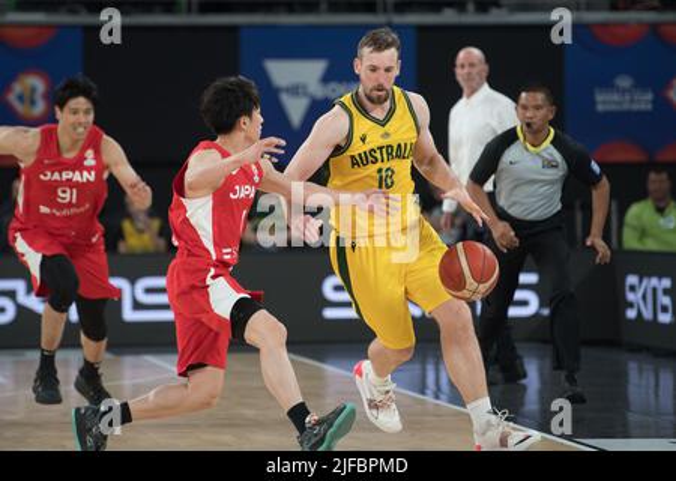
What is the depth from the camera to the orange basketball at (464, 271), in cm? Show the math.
Opposite edges: (468, 240), (468, 301)
True size parallel to the image plane ≈ 30.0 cm
Size in the image = 301 - 240 = 61 px
Focal length ≈ 2390 px
Depth = focal length * true size / size in the image = 2390 * 30.0 / 61 = 1175.4 cm
